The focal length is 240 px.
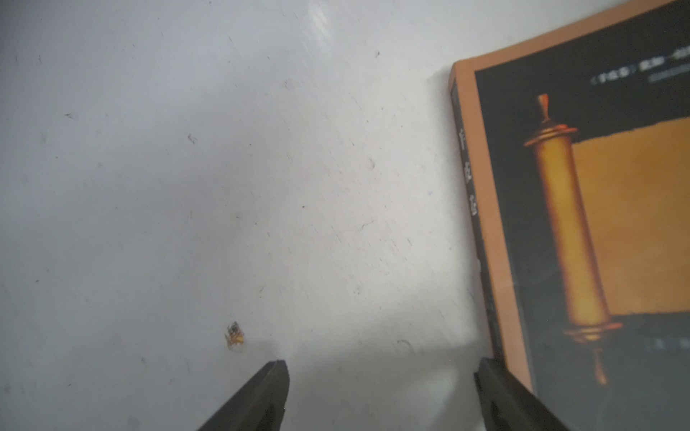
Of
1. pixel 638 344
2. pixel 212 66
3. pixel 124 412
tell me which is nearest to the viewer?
pixel 638 344

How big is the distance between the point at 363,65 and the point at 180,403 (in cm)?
17.4

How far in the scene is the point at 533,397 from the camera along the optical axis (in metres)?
0.072

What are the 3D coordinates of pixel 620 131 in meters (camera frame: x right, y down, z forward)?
(0.106, -0.034, 0.096)

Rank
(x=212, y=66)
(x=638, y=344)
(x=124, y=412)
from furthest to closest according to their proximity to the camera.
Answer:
(x=212, y=66)
(x=124, y=412)
(x=638, y=344)

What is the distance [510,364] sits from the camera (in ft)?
0.302

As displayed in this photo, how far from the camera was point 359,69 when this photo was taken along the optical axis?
0.408 feet

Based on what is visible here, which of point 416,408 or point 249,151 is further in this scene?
point 249,151

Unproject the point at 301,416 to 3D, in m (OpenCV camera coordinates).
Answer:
(-0.023, 0.077, 0.102)

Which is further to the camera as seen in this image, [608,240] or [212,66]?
[212,66]

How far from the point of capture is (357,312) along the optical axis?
10.6 centimetres

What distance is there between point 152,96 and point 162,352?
0.128 metres

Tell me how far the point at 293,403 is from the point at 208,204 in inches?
3.77

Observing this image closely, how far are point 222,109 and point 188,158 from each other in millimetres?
30

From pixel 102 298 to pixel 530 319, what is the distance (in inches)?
7.64

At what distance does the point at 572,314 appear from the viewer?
0.091 metres

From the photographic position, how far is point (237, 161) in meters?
0.123

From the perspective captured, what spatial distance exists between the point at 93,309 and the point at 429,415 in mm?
164

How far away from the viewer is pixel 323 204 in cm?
11.5

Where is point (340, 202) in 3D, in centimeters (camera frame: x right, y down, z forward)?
(-0.7, -0.9, 11.5)

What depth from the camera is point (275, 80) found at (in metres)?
0.129

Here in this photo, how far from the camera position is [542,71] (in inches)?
4.11

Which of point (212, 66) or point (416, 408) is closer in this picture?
point (416, 408)
